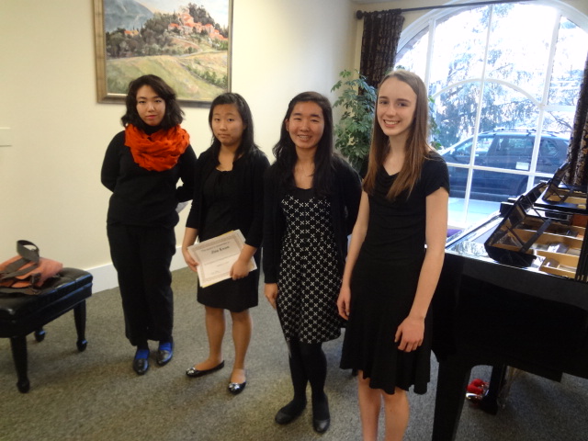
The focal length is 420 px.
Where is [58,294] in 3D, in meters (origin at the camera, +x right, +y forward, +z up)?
(-1.09, 1.96, -0.34)

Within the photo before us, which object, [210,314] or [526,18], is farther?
[526,18]

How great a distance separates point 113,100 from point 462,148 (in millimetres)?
3651

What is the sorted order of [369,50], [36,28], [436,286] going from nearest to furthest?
[436,286] < [36,28] < [369,50]

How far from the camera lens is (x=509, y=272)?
1206mm

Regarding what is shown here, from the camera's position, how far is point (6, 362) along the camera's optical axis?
2092 mm

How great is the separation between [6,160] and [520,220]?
261cm

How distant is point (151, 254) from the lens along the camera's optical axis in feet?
6.42

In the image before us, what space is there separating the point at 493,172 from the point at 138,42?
12.3 ft

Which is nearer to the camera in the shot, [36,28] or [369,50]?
[36,28]

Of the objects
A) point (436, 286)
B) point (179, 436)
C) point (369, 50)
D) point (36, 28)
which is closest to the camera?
point (436, 286)

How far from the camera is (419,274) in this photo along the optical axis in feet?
3.99

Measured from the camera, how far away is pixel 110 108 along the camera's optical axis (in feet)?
9.26

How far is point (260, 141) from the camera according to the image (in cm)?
402

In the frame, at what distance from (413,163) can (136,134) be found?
4.08ft

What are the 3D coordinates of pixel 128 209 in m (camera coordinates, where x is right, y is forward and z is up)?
(-0.74, 1.89, 0.05)

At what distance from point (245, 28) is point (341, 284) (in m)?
2.86

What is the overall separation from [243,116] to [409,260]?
0.88 meters

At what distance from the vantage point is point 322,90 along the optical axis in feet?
15.3

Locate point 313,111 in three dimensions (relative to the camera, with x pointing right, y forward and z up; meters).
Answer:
(0.07, 1.41, 0.36)

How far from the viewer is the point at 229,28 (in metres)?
3.44

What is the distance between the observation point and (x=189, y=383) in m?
2.00

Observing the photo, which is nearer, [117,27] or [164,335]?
[164,335]
